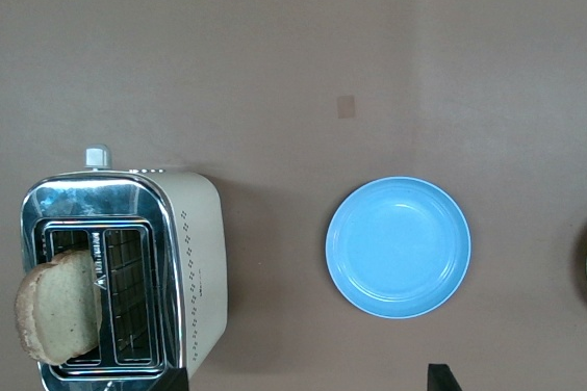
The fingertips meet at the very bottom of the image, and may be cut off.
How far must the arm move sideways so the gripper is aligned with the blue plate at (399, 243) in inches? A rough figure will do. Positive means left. -4
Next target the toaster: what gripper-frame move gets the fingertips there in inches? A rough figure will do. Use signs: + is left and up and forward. (7, 2, 9)
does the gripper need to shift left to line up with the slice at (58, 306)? Yes
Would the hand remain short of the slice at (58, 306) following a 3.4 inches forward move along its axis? Yes
